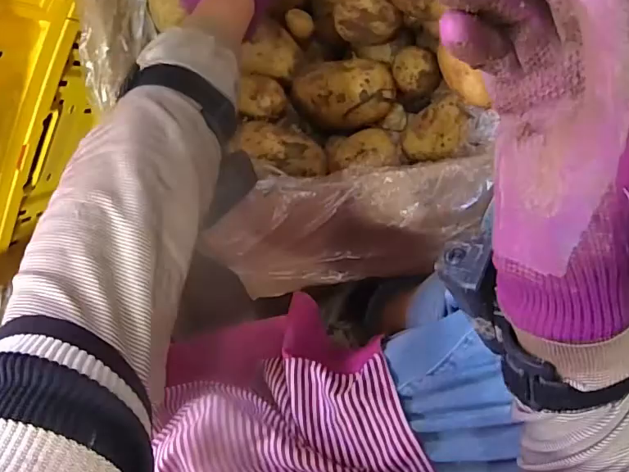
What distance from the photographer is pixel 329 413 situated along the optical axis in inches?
14.53

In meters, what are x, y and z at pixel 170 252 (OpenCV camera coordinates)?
(-0.074, 0.009, 0.254)

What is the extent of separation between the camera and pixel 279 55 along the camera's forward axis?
1.643 feet

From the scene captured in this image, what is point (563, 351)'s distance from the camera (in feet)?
0.586

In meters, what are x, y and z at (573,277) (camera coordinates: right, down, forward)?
(0.089, 0.014, 0.155)

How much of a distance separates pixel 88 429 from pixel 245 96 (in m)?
0.384

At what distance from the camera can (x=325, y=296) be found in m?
0.645

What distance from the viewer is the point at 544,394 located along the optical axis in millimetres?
190

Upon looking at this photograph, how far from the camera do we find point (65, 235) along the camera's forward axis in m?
0.215

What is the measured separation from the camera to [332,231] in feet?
1.441

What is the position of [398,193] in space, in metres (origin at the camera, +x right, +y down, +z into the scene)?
(0.068, -0.033, 0.396)

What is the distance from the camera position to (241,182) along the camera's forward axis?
1.218 feet

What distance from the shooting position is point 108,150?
0.806 ft
